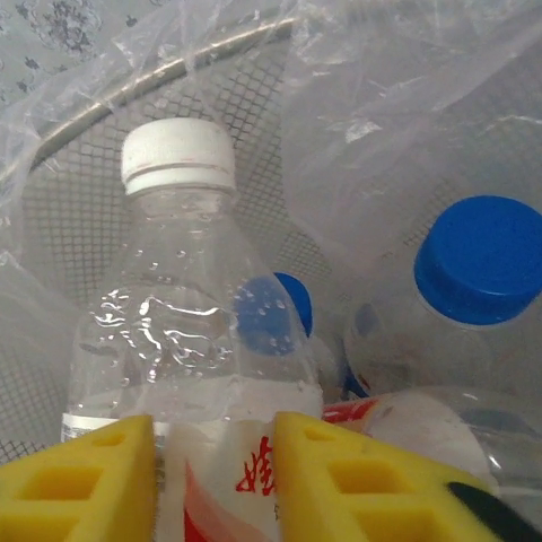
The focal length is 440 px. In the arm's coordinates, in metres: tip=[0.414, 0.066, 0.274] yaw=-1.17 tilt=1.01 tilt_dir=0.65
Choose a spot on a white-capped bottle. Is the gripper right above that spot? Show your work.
White-capped bottle: pixel (182, 328)
Where the gripper would land: (216, 438)
Offset right in the image ≈ -0.003 m
Offset up in the image ≈ 0.021 m
Image right, in the arm's axes = (cos(yaw), sin(yaw)) = (cos(-1.17), sin(-1.17)) = (0.390, -0.921)
Image up, in the arm's axes = (-sin(yaw), cos(yaw)) = (0.921, 0.390)
Move = offset right × image right + offset up × image up = -0.003 × (0.390, -0.921) + 0.021 × (0.921, 0.390) = (0.018, 0.011) m
New position = tip + move = (0.414, 0.066) + (0.018, 0.011) = (0.432, 0.077) m
Distance to move = √(0.018² + 0.011²) = 0.021 m
Lined up (within 0.02 m)? 0.021 ≥ 0.02, so no
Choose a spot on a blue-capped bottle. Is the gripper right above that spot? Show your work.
Blue-capped bottle: pixel (486, 283)
Where the gripper would land: (216, 438)
Offset right in the image ≈ 0.073 m
Offset up in the image ≈ 0.052 m
Image right, in the arm's axes = (cos(yaw), sin(yaw)) = (cos(-1.17), sin(-1.17)) = (0.390, -0.921)
Image up, in the arm's axes = (-sin(yaw), cos(yaw)) = (0.921, 0.390)
Move = offset right × image right + offset up × image up = 0.073 × (0.390, -0.921) + 0.052 × (0.921, 0.390) = (0.076, -0.047) m
New position = tip + move = (0.414, 0.066) + (0.076, -0.047) = (0.490, 0.019) m
Distance to move = √(0.076² + (-0.047)²) = 0.089 m
Lined up (within 0.02 m)? 0.089 ≥ 0.02, so no
